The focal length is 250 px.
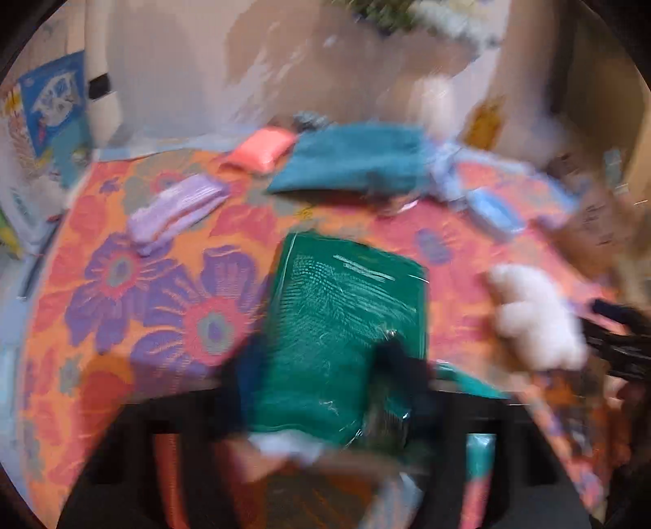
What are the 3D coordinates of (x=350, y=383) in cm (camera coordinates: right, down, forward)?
(1.2, 5.0, 10.4)

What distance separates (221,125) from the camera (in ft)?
1.015

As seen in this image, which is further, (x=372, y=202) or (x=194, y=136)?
(x=194, y=136)

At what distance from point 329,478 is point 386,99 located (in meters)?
0.350

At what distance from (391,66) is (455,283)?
34.3cm

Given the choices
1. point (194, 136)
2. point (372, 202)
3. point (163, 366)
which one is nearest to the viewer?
point (163, 366)

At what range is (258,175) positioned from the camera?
0.707 ft

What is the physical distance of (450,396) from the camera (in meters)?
0.066

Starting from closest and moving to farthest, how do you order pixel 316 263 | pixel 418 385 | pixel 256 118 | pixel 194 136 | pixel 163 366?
1. pixel 418 385
2. pixel 163 366
3. pixel 316 263
4. pixel 194 136
5. pixel 256 118

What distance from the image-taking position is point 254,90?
27.9cm

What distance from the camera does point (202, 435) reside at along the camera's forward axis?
0.052 metres

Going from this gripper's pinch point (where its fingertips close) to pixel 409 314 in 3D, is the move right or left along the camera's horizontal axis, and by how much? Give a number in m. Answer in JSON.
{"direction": "right", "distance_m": 0.048}

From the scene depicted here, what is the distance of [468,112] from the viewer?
0.346m

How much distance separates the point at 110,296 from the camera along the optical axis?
12.1cm

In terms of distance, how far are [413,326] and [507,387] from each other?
81 mm

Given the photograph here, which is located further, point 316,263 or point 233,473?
point 316,263

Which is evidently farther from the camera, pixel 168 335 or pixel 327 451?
pixel 168 335

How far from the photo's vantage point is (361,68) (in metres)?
0.277

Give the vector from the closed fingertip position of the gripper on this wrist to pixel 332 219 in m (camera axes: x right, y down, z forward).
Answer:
(0.007, -0.074, 0.056)

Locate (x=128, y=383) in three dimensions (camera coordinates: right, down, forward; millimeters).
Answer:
(-103, 59, 92)

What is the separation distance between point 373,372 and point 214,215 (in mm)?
156

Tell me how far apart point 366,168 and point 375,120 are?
0.833 feet

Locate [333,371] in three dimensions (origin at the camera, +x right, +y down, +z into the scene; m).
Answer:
(0.004, 0.045, 0.107)

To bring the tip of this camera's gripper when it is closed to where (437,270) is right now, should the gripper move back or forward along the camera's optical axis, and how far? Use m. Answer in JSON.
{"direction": "forward", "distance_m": 0.037}

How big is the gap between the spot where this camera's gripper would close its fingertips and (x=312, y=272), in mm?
36

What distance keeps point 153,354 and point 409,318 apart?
0.141m

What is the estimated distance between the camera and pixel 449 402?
2.50 inches
